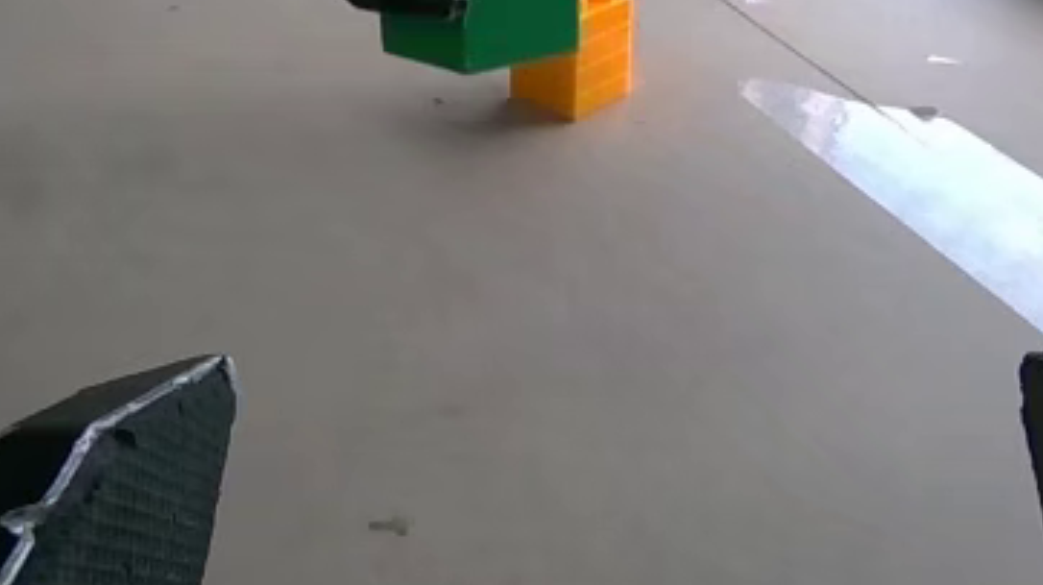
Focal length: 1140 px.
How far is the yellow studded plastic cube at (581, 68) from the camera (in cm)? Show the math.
Real span: about 4.4 cm
Opposite edges: (545, 108), (631, 15)
Span in the image = sqrt((631 - 545)^2 + (108 - 15)^2) = 127 px
Distance from the camera = focal length * real span / span in the image = 1140 * 4.4 / 127 = 39.5 cm
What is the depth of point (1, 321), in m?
0.302
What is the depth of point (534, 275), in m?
0.317
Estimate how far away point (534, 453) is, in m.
0.257
